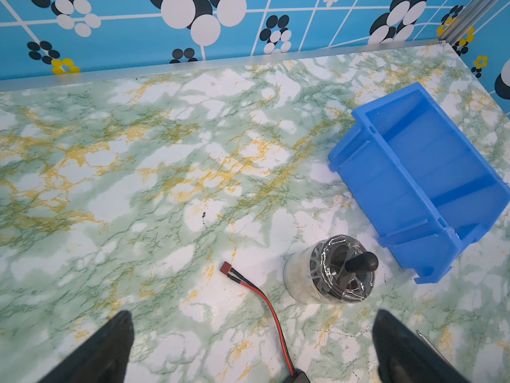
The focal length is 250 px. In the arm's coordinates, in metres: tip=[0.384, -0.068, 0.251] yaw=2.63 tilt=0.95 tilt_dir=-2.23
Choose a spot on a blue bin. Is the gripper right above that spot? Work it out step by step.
Blue bin: at (408, 204)
Going straight down, the gripper lands at: (205, 320)
Gap right in the image ≈ 0.259 m
Gap up in the image ≈ 0.129 m
Image right, in the arm's axes = (cos(yaw), sin(yaw)) = (cos(2.63), sin(2.63)) = (-0.872, 0.490)
Image up, in the arm's axes = (-sin(yaw), cos(yaw)) = (-0.490, -0.872)
Move = gap right × image right + gap up × image up = 0.259 × (-0.872, 0.490) + 0.129 × (-0.490, -0.872) = (-0.289, 0.014) m
Goal = tip + move = (0.384, -0.068) + (-0.289, 0.014) = (0.095, -0.054) m
Length of the move = √((-0.289)² + 0.014²) = 0.289 m
Lined up (within 0.02 m)? 0.289 ≥ 0.02, so no
